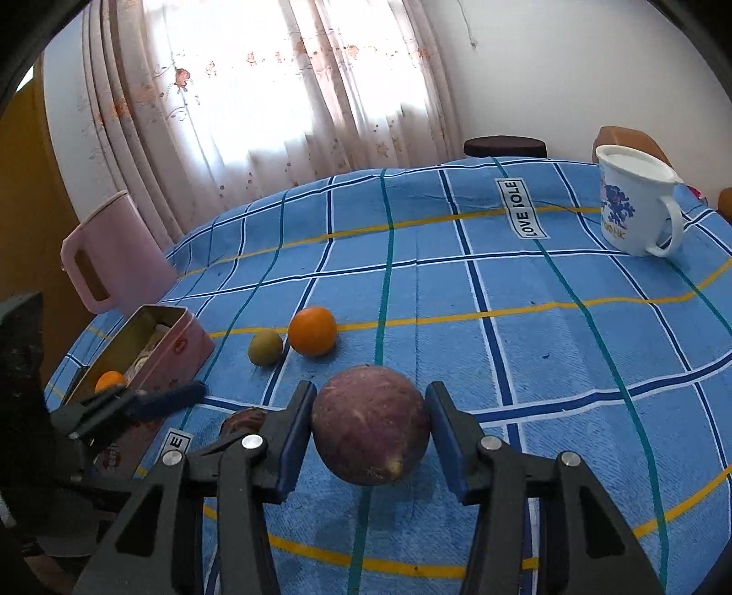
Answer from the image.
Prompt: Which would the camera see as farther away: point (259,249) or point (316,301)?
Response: Point (259,249) is the farther one.

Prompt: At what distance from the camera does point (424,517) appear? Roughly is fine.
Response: I'd say 10 cm.

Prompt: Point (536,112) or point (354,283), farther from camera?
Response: Point (536,112) sits farther back.

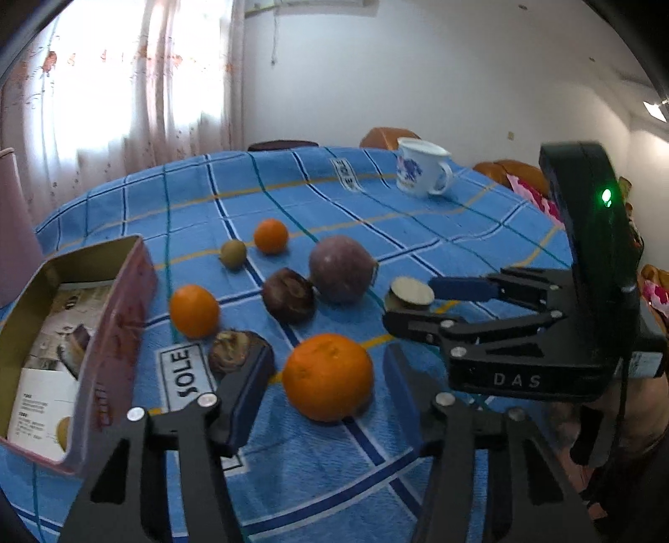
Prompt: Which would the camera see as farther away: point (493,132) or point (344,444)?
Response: Point (493,132) is the farther one.

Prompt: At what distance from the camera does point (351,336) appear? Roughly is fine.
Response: I'd say 17 cm.

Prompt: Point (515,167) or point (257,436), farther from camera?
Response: Point (515,167) sits farther back.

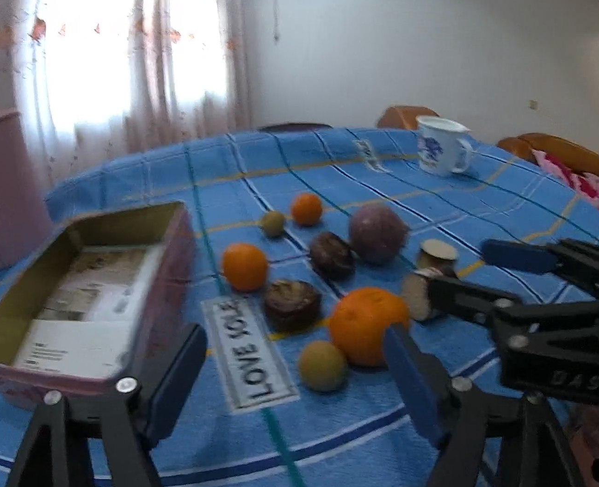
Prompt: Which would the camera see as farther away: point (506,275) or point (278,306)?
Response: Point (506,275) is the farther one.

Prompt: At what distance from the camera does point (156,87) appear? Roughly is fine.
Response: I'd say 122 cm.

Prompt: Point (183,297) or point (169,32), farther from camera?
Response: Point (169,32) sits farther back.

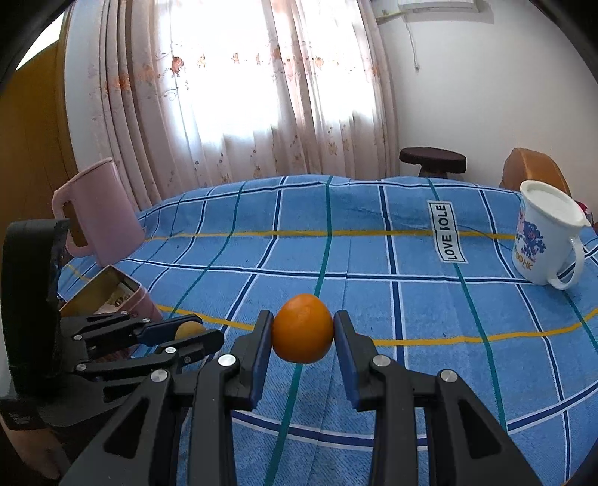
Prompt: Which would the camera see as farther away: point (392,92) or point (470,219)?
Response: Point (392,92) is the farther one.

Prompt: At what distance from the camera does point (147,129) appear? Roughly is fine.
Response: I'd say 75 cm.

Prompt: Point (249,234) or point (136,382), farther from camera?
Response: Point (249,234) sits farther back.

